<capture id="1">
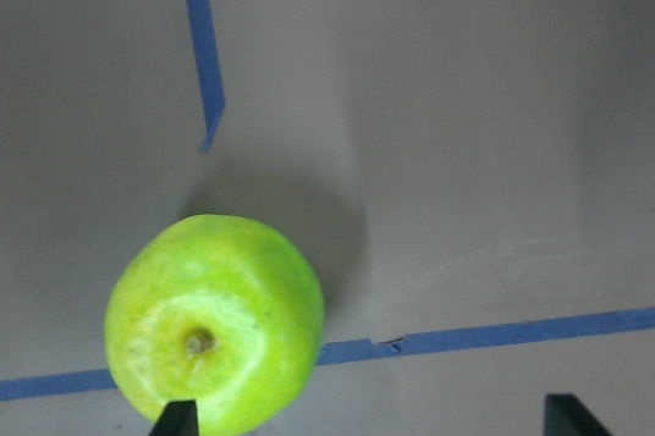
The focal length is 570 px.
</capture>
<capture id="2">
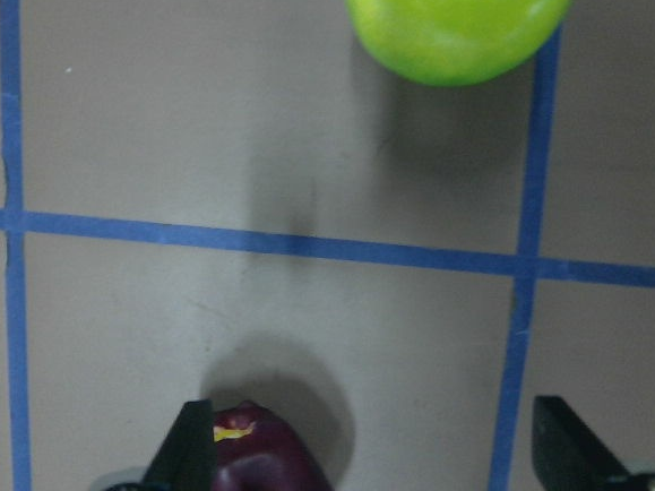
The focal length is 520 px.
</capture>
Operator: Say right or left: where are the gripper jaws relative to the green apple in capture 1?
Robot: Right
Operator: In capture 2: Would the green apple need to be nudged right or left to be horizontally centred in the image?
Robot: Left
